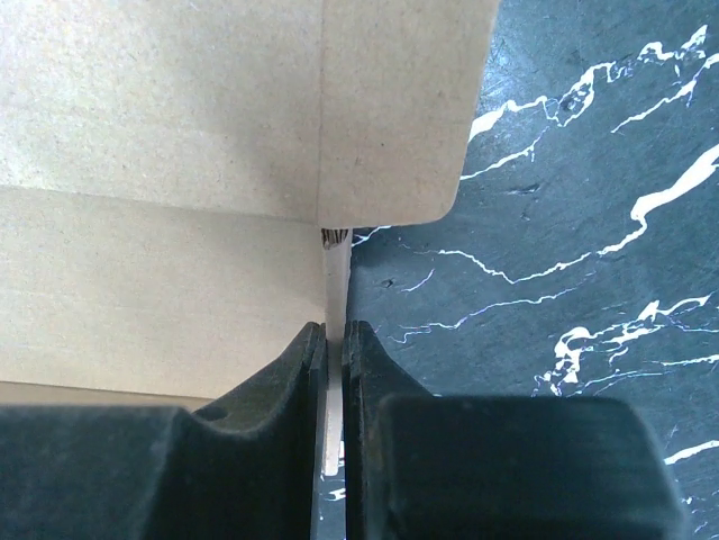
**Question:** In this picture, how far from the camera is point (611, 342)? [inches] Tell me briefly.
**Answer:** Point (611, 342) is at a depth of 7in.

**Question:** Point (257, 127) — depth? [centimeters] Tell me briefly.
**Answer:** Point (257, 127) has a depth from the camera of 8cm.

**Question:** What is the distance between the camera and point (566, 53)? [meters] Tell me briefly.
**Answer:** Point (566, 53) sits 0.13m from the camera.

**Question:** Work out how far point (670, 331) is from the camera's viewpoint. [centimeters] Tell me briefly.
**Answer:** Point (670, 331) has a depth from the camera of 18cm.

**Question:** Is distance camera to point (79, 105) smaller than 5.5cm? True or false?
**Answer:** False.

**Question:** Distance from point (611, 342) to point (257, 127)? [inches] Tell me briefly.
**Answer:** Measured in 3D, the distance from point (257, 127) to point (611, 342) is 7in.

